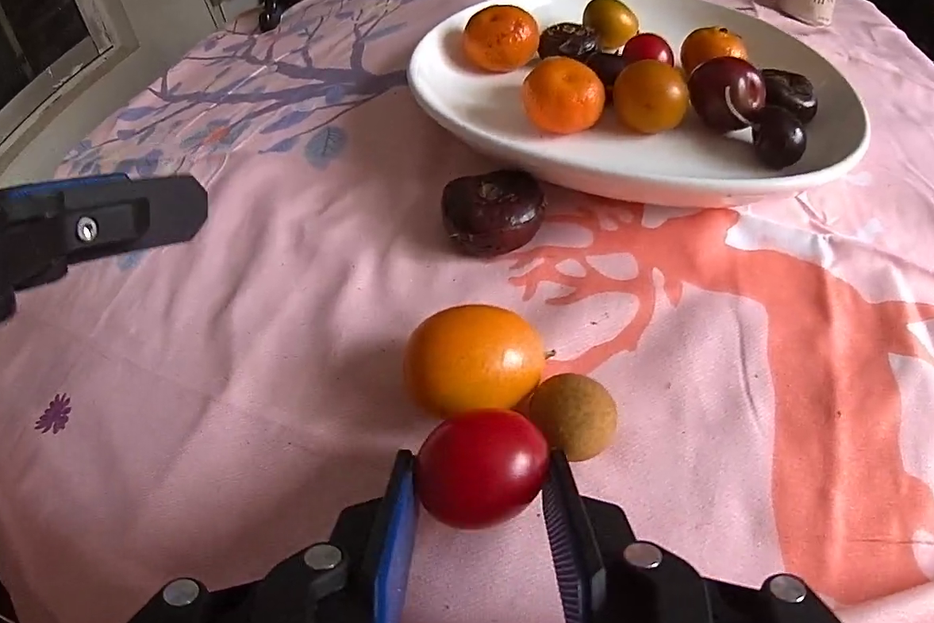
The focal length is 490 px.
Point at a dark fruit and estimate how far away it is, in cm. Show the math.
Position in the image: (493, 215)
Endpoints: (444, 223), (544, 204)
Size in pixels = sqrt((544 - 444)^2 + (223 - 204)^2) = 102 px
True size ≈ 3.9 cm
Distance from the camera = focal length * true size / size in pixels = 490 * 3.9 / 102 = 18.7 cm
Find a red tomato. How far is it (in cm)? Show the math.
Position in the image: (484, 462)
Endpoints: (416, 469), (547, 469)
Size in pixels = 547 - 416 = 131 px
True size ≈ 3.0 cm
Distance from the camera = focal length * true size / size in pixels = 490 * 3.0 / 131 = 11.2 cm
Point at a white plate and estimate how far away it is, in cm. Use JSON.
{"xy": [687, 165], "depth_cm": 20.0}
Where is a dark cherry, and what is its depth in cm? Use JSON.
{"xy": [779, 140], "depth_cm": 17.9}
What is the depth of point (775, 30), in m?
0.24
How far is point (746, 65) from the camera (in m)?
0.19
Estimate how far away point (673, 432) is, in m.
0.14
